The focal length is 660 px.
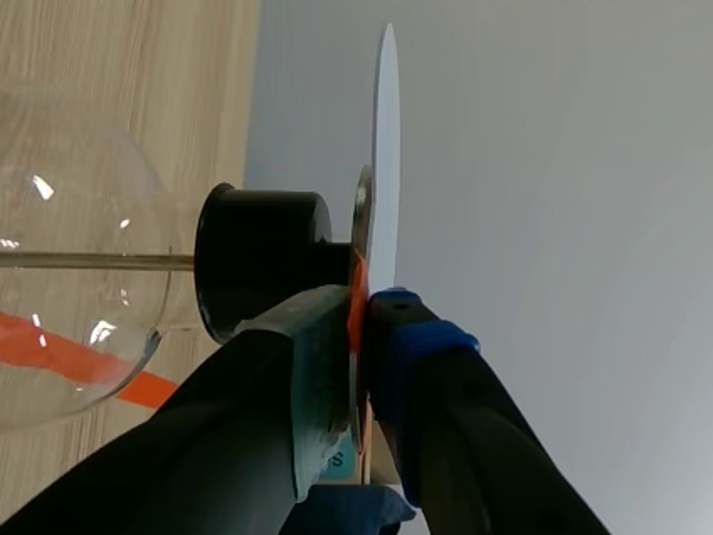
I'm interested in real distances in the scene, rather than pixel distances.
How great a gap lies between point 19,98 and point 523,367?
0.727m

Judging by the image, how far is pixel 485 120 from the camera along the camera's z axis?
2.518 feet

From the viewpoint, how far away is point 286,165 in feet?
2.553

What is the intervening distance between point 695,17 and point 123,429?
730mm

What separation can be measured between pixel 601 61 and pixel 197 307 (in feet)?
2.336

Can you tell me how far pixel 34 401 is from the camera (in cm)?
29.6

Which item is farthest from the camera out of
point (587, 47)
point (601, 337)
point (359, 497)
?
point (601, 337)

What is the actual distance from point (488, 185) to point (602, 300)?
8.79 inches

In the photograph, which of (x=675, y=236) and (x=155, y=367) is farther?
(x=675, y=236)

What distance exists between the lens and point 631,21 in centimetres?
72.9

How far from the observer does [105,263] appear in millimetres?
165

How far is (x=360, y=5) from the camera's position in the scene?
2.367 feet

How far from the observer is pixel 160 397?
1.385ft

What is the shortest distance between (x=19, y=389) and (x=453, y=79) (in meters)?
0.591

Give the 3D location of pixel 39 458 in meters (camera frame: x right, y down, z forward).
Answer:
(-0.139, 0.084, 0.299)

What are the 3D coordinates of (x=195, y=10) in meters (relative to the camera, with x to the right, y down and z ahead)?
(-0.112, -0.181, 0.485)

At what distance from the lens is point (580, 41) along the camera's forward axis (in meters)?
0.737

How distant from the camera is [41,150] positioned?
30.2cm

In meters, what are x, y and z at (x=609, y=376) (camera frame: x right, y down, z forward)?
(0.353, 0.151, 0.883)

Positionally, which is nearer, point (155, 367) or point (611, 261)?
point (155, 367)

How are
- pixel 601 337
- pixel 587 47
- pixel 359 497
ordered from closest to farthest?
pixel 359 497, pixel 587 47, pixel 601 337

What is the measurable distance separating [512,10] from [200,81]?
0.396m
